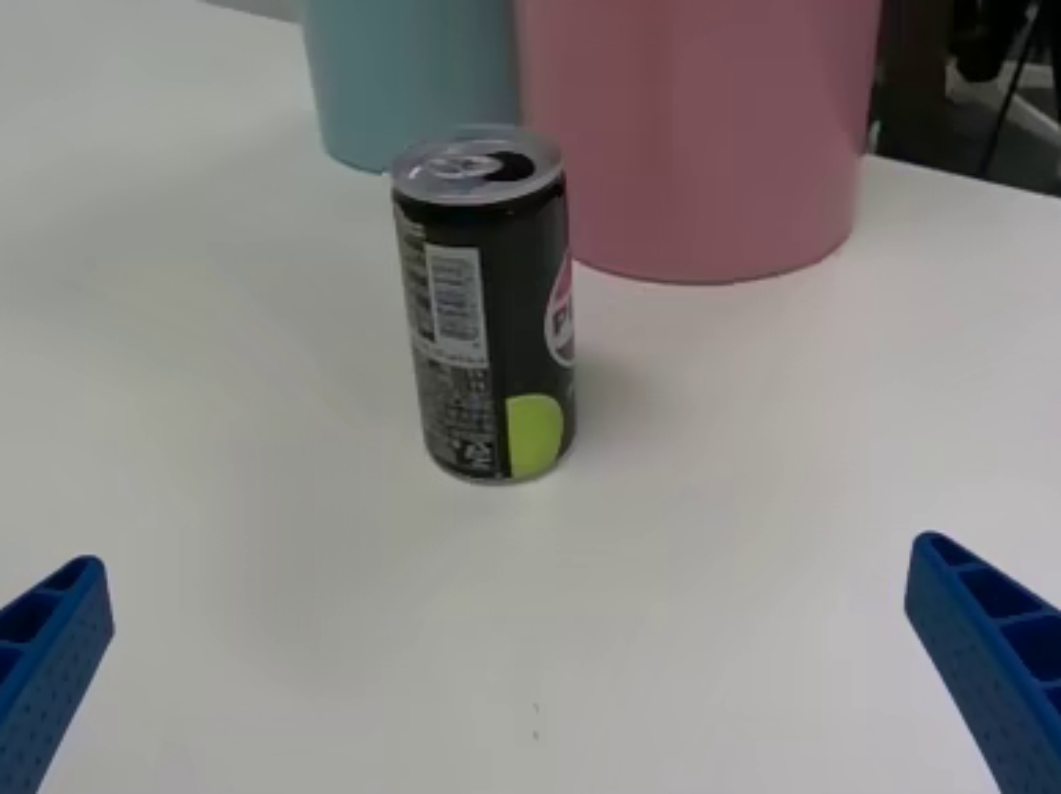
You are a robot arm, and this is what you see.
Guess the length of the can at pixel [485, 237]. Measure in centimeters. Roughly is fine. Number only.
11
Tell me how wide the can at pixel [485, 237] is. Measure in centimeters. Roughly is fine. Number only.
5
